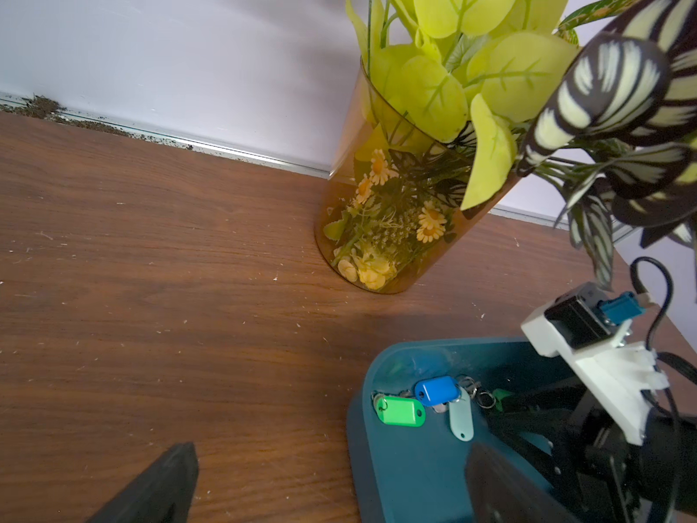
depth at point (419, 425)	255 mm.
point (258, 416) z distance from camera	216 mm.
point (423, 89) range from camera	166 mm.
sensor-to-point (81, 314) distance	209 mm.
depth to point (344, 294)	316 mm.
Euclidean distance point (81, 314) to point (419, 425)	288 mm.
point (472, 483) z-depth	86 mm.
distance point (472, 483) to point (651, 30)	155 mm.
